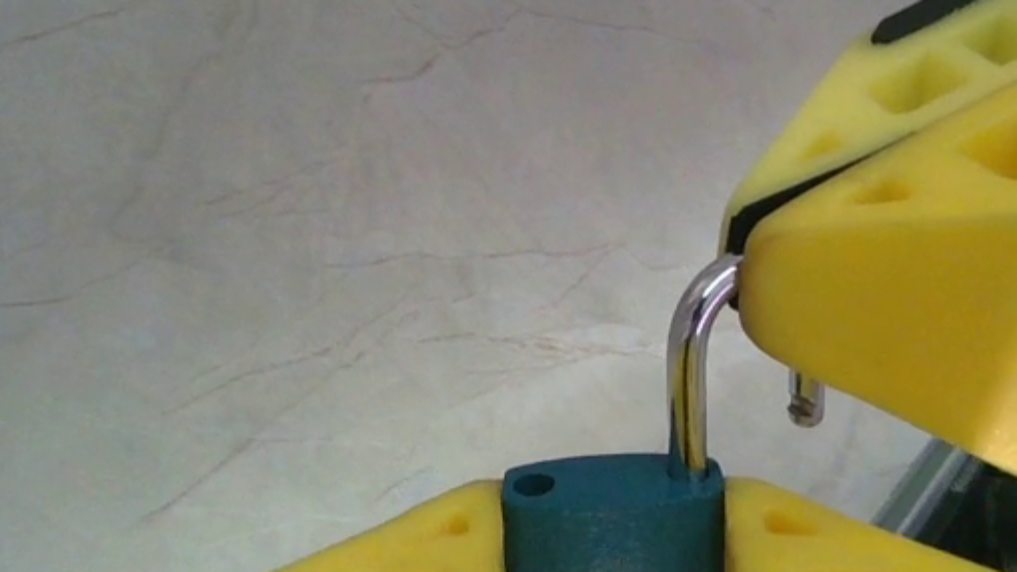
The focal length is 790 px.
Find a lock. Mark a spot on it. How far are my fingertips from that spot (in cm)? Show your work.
Where the fingertips would meet: at (618, 529), depth ≈ 9.3 cm
Lock: at (615, 535), depth ≈ 8.3 cm
Forward = object depth - fingertip depth = 8.3 - 9.3 = -1.0 cm
Right of the fingertips ≈ 0.0 cm
Down from the fingertips ≈ -0.3 cm
Straight-line distance = sqrt(forward^2 + right^2 + down^2) = sqrt((-1.0)^2 + 0.0^2 + (-0.3)^2) = 1.0 cm
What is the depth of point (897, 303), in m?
0.08
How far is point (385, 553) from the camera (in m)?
0.07
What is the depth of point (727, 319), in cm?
30.3
